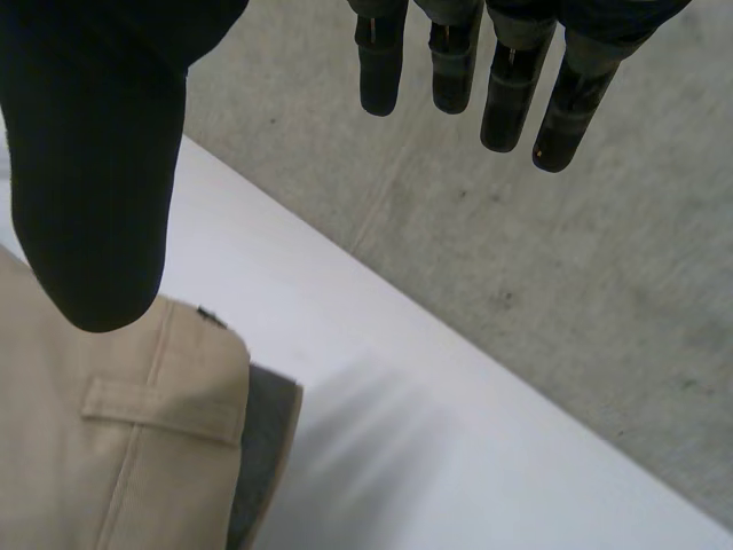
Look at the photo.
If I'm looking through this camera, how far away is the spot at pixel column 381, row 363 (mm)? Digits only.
476
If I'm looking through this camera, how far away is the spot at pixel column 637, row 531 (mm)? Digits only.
415
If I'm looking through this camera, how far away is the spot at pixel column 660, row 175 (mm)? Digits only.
456
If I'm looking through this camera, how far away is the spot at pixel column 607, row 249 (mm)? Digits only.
488
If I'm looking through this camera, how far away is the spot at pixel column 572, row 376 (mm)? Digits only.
522
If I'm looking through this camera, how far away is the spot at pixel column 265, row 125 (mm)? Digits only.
683
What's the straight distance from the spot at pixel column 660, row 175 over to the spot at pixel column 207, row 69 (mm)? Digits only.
656
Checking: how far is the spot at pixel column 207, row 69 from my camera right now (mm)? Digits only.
724
